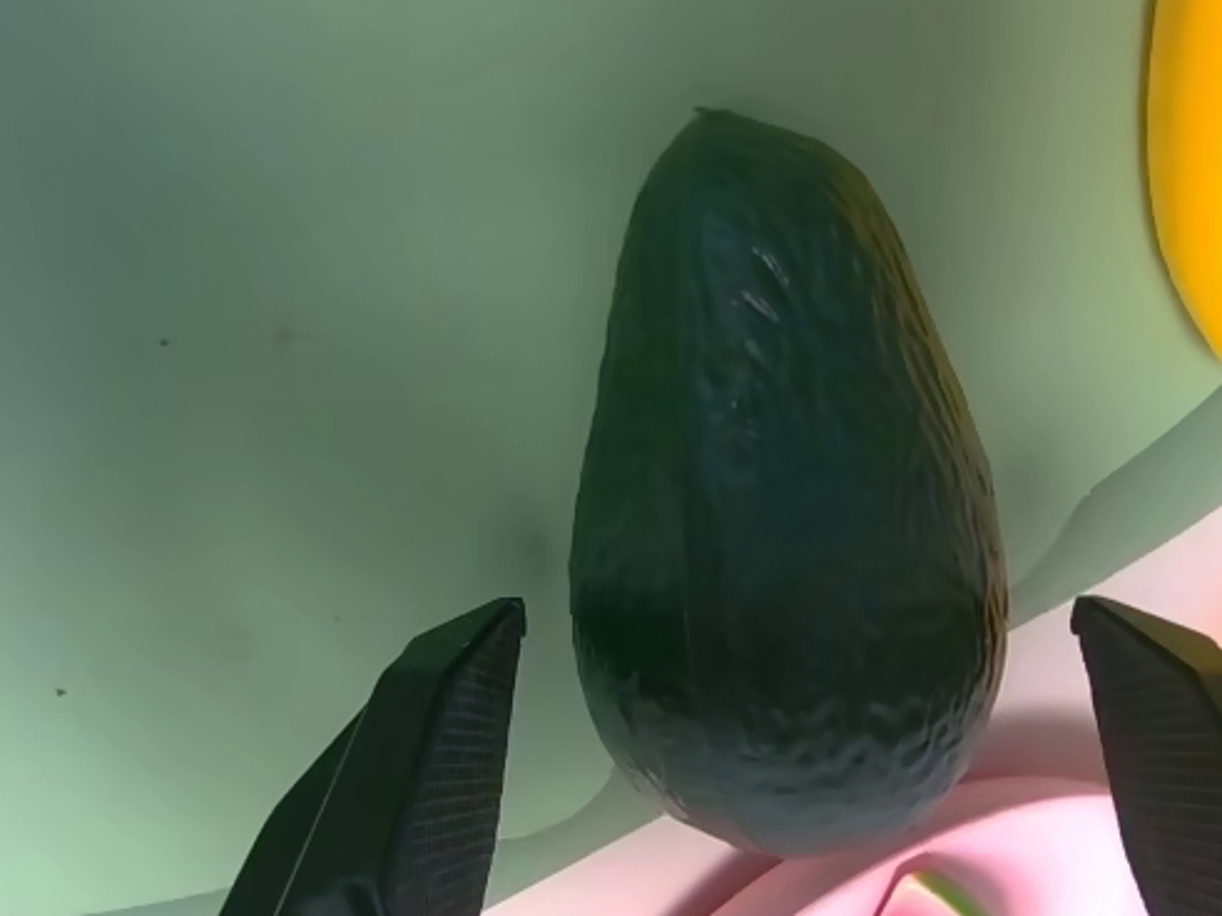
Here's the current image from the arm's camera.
camera depth of the avocado: 108 mm
the avocado real-world length: 87 mm
the avocado measured width: 52 mm
